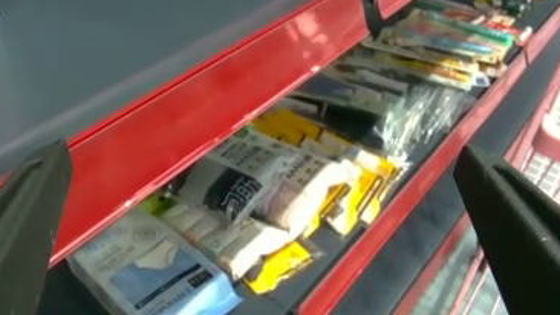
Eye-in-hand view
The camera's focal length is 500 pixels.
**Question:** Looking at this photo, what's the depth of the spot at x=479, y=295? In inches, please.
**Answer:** 44.5

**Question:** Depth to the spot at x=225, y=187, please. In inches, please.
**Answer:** 24.7

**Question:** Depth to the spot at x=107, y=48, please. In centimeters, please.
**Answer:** 23.3

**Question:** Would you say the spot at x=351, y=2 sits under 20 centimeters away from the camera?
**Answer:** Nope

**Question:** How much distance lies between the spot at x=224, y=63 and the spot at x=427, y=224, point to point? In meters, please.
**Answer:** 1.026

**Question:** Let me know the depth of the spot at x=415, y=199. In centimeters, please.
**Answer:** 76.8

